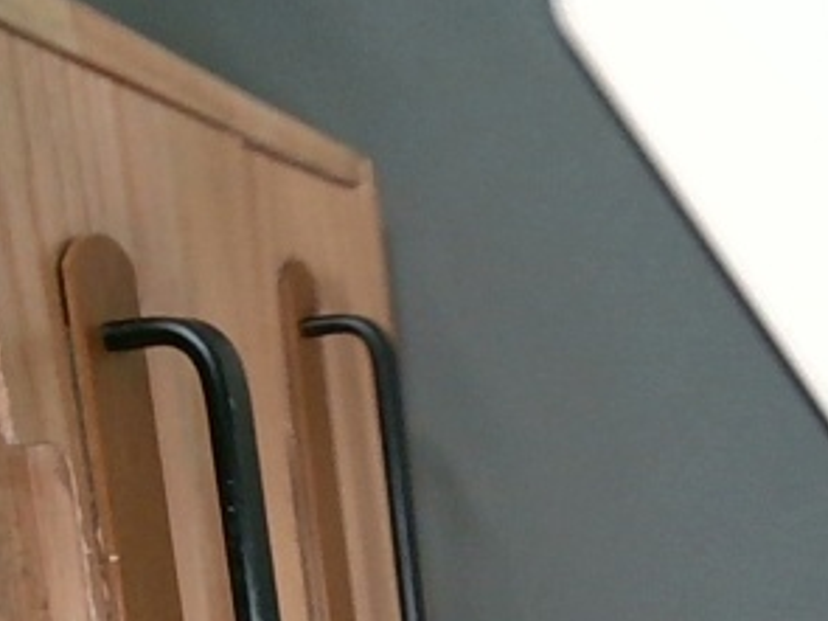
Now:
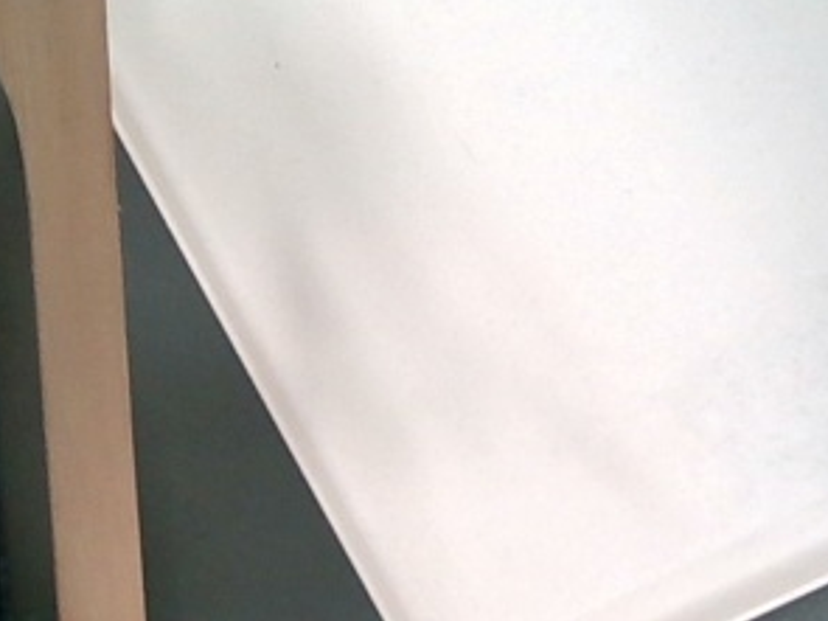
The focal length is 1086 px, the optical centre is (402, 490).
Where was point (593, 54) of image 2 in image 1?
out of view
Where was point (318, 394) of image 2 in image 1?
out of view
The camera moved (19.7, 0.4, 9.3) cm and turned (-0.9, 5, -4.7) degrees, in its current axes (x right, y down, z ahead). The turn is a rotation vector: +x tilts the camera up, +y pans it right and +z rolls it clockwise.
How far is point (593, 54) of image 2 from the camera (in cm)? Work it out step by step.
Match in image 1: out of view, so can't triangulate
Estimated depth ≈ 36.7 cm
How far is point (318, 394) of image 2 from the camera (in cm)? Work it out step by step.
Match in image 1: out of view, so can't triangulate
Estimated depth ≈ 40.2 cm
